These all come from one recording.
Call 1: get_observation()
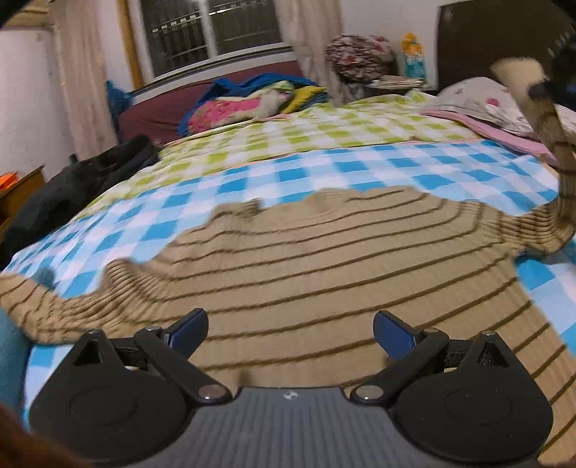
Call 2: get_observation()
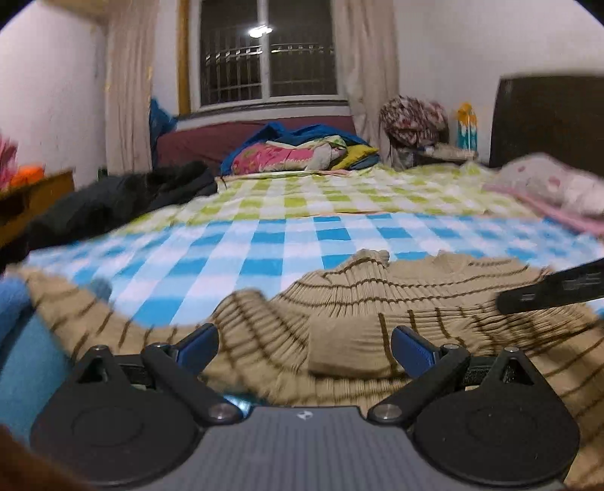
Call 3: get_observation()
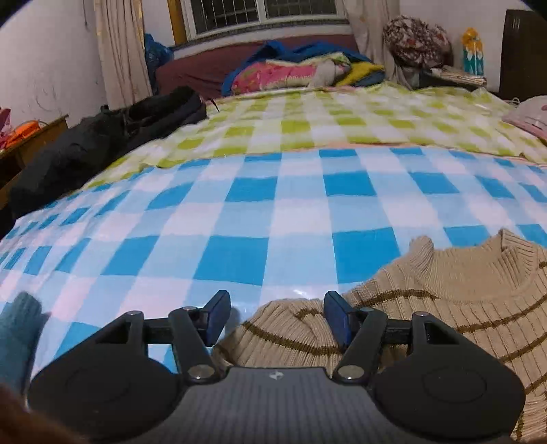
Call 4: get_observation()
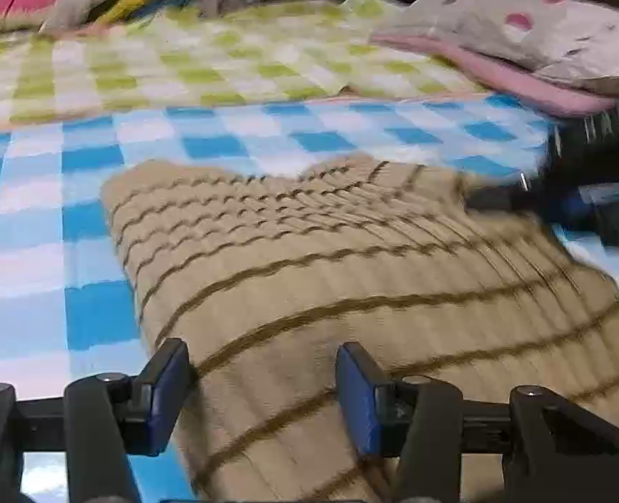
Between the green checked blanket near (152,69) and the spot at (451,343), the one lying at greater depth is the green checked blanket near (152,69).
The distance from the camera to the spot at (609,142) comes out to 17 centimeters.
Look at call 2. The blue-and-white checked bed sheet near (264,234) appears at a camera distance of 51 centimeters.
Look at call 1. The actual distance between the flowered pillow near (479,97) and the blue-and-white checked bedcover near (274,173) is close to 72 centimeters.
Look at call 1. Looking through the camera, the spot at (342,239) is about 28 centimeters away.
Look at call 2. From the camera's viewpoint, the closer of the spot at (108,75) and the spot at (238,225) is the spot at (238,225).
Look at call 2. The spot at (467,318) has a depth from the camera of 22 centimeters.
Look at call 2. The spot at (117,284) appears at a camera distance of 35 centimeters.
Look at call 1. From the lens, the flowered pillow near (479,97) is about 59 centimeters away.
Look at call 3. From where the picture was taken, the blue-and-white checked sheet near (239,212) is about 27 centimeters away.
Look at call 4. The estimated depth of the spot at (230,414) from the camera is 15 centimeters.
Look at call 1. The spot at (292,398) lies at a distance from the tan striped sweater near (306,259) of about 21 centimeters.
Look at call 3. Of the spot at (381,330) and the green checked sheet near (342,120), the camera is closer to the spot at (381,330).
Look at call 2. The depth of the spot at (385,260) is 35 centimeters.
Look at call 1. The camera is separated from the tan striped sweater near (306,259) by 26 centimeters.
